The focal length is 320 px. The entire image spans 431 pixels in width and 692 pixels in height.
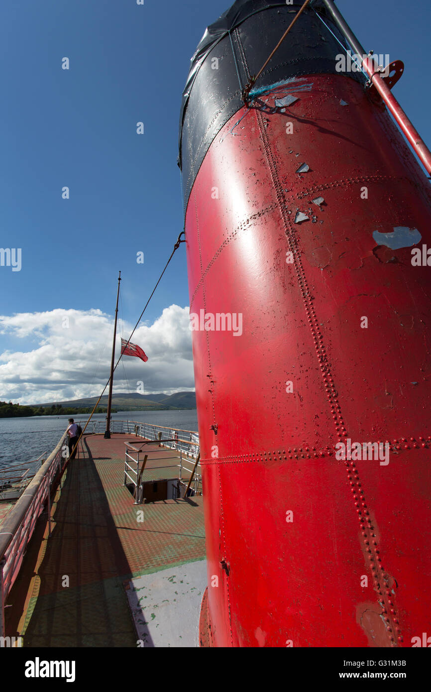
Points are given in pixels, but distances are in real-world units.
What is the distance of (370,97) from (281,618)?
4251mm

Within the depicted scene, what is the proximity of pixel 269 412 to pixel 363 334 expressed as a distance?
2.66 feet

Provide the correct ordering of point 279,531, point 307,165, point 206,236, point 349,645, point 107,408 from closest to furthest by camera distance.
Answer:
1. point 349,645
2. point 279,531
3. point 307,165
4. point 206,236
5. point 107,408

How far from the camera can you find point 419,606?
1.50 metres

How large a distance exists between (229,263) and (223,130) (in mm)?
1538

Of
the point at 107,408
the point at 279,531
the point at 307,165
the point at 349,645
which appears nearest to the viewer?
the point at 349,645

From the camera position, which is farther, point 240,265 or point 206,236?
point 206,236

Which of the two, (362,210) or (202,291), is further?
(202,291)

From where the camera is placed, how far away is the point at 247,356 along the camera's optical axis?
2.50 metres

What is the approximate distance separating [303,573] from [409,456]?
2.99 feet

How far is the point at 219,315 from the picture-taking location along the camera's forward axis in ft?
9.60

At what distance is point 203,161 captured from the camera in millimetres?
3568

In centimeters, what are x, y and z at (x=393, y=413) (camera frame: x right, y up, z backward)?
(103, -39, -182)

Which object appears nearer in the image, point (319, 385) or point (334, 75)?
point (319, 385)

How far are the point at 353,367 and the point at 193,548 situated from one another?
4736mm

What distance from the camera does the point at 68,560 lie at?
480 centimetres

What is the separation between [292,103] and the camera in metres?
2.87

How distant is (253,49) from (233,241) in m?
2.26

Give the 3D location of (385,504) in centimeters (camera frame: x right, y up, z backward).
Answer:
(91, -84, -168)

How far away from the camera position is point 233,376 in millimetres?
2662

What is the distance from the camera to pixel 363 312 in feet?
6.71

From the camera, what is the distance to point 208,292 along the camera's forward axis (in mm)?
3230

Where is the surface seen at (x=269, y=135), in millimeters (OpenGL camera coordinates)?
(483, 1898, -2848)
